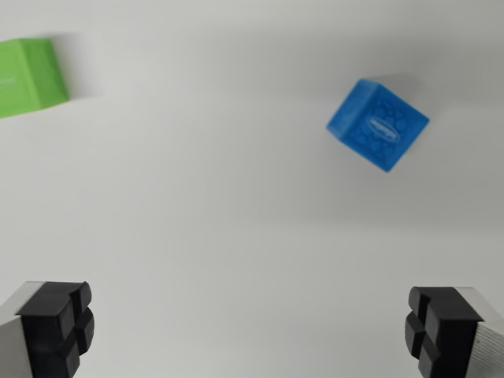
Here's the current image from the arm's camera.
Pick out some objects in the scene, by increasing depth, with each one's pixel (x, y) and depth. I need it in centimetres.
1. green block: [31, 78], 30.6 cm
2. blue cube: [373, 121], 32.5 cm

